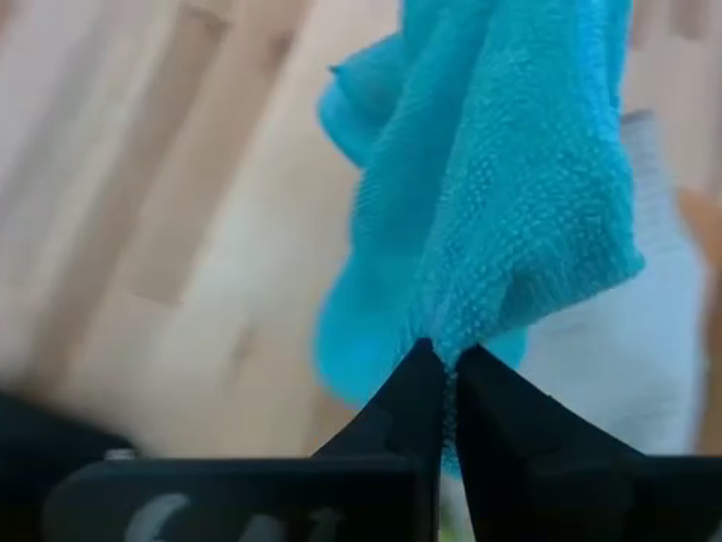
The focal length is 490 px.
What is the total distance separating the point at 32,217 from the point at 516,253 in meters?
0.329

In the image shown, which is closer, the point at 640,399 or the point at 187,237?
the point at 640,399

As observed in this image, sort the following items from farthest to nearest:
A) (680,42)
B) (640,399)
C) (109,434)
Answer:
(680,42)
(109,434)
(640,399)

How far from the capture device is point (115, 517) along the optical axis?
37 mm

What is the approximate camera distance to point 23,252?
1.040ft

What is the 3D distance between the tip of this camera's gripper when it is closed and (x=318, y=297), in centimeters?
20.3

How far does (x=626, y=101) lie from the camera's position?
312mm

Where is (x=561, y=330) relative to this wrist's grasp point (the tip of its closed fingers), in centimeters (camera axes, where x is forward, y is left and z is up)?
(11.0, -7.4, -0.7)

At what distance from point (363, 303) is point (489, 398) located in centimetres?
4.9

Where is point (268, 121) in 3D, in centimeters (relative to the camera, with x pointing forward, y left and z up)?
(32.0, 5.9, 9.6)

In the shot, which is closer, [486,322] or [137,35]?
[486,322]

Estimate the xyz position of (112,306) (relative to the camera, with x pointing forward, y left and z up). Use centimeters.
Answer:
(31.1, 15.3, -2.2)

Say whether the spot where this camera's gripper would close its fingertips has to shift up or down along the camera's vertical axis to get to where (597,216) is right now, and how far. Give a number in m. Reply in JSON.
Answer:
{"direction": "up", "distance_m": 0.030}

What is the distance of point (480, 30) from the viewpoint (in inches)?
4.16

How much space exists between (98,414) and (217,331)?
8.6cm

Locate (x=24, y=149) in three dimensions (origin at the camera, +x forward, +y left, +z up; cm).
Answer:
(32.4, 21.3, 7.7)

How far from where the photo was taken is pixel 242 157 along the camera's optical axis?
318 millimetres

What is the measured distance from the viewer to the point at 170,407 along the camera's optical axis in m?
0.303

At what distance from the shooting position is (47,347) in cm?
31.0

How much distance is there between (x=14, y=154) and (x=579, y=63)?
0.353 metres

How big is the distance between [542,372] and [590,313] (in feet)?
0.118

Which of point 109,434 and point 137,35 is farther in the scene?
point 137,35

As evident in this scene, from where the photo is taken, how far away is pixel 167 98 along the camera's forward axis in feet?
1.063

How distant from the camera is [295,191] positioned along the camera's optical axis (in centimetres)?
31.4

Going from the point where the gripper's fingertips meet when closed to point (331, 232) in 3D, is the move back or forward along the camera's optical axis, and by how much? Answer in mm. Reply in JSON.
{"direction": "forward", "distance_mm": 202}

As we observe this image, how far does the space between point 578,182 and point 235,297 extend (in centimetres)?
25.3

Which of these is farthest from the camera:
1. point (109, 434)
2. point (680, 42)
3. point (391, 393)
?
point (680, 42)
